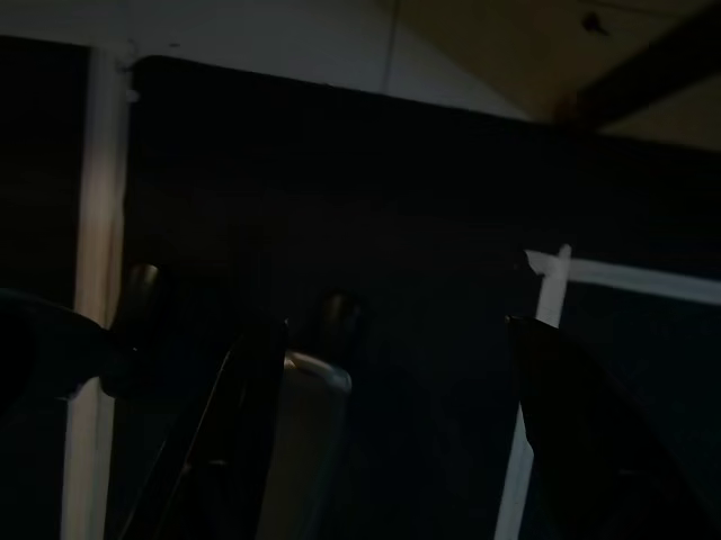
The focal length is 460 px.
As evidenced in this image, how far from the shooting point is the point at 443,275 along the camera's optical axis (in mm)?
624

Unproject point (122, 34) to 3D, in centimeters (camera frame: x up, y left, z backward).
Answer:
(32.1, 33.1, -62.4)

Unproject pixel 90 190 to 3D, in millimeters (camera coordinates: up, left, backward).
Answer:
(102, 373, -620)

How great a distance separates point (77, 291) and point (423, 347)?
48.6cm

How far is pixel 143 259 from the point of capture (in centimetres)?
62.2

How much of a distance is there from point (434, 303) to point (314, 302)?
16.5 centimetres

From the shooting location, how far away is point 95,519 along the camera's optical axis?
0.65m

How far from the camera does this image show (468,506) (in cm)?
63.4

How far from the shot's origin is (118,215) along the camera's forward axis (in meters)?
0.62

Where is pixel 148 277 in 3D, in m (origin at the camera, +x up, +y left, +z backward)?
(-0.018, 0.283, -0.601)

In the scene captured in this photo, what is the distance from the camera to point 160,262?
0.62 meters

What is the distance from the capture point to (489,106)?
0.63 metres

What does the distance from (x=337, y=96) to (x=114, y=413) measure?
1.833ft

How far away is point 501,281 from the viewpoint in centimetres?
62.3

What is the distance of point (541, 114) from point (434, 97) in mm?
153

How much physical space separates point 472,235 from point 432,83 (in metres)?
0.22

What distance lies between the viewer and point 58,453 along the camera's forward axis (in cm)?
65.2

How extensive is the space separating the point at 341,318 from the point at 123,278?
0.31 m
